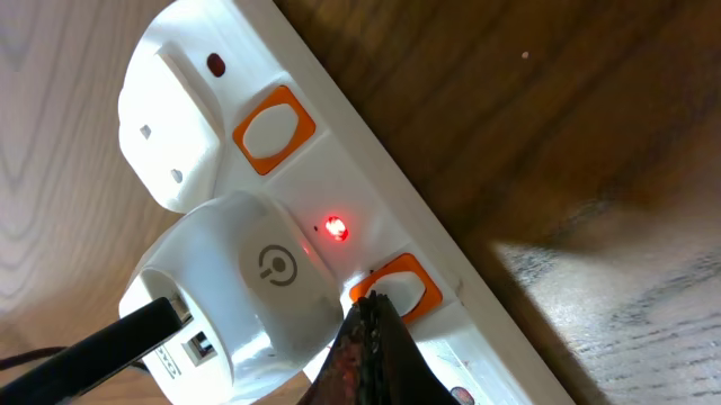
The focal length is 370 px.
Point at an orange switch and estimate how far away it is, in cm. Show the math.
Position in the image: (276, 128)
Endpoints: (255, 109), (292, 152)
Size in the image = sqrt((292 - 255)^2 + (152 - 109)^2) = 57 px
Real size ≈ 1.5 cm
Distance = focal length * real size / size in the image = 370 * 1.5 / 57 = 9.7 cm
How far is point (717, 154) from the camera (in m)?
0.070
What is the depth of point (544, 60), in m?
0.079
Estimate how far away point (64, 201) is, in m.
0.252
